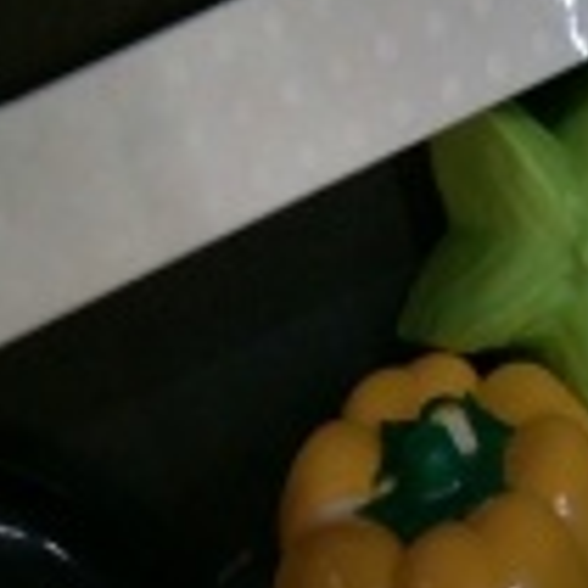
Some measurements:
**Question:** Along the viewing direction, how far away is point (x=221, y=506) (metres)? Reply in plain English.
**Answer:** Point (x=221, y=506) lies at roughly 0.152 m from the camera.

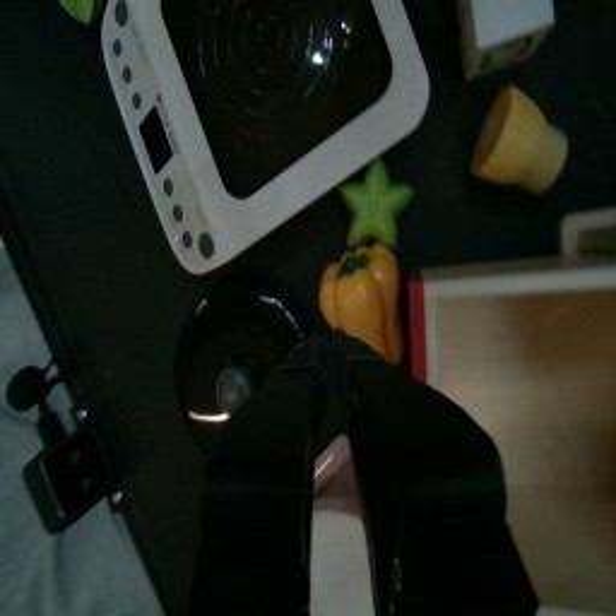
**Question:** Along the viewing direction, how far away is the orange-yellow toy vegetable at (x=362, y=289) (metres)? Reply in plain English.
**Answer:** The orange-yellow toy vegetable at (x=362, y=289) lies at roughly 0.222 m from the camera.

